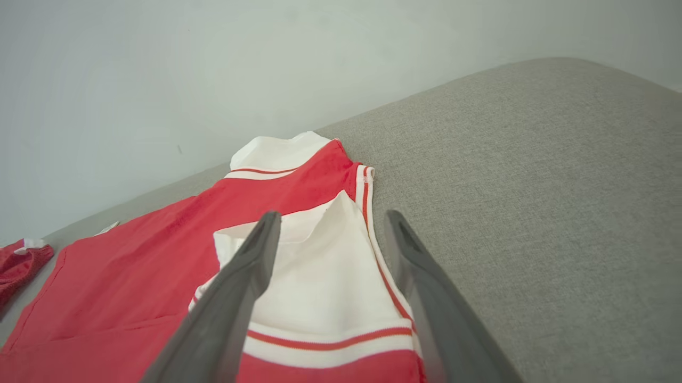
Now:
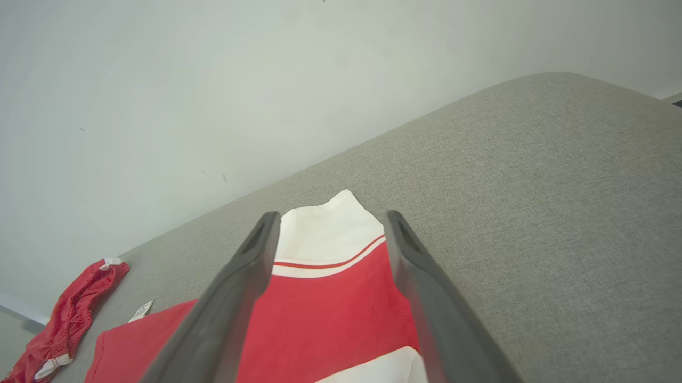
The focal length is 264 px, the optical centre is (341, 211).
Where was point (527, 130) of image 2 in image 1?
[551, 119]
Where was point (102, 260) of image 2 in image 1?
[20, 242]
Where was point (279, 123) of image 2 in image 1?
[247, 87]
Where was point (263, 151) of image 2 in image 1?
[226, 120]
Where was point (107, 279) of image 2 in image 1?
[24, 265]
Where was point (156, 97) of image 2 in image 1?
[90, 40]
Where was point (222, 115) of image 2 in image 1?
[176, 70]
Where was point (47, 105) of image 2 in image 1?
out of view
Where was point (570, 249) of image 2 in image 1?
[622, 278]
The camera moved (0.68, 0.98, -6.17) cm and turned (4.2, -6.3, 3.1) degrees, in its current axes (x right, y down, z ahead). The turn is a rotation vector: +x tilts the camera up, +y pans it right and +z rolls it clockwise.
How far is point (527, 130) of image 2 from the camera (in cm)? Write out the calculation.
Same point in image 1: (551, 119)
Lens distortion: small
With the camera's turn undone = (551, 119) rotated by (-4.2, 6.3, -3.1) degrees = (591, 120)
Parallax in x = 591 - 527 = 64 px
Pixels from centre = 591 - 341 = 250 px
Depth = (focal length × move right - pixels from centre × move ahead) / parallax = (264 × 0.68 - 250 × (-6.17)) / 64 = (179.52 - (-1542.5)) / 64 = 1722.02 / 64 = 26.9 cm
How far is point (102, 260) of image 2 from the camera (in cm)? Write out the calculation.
Same point in image 1: (20, 242)
Lens distortion: too large to triangulate
Depth by eye ≈ 47.7 cm
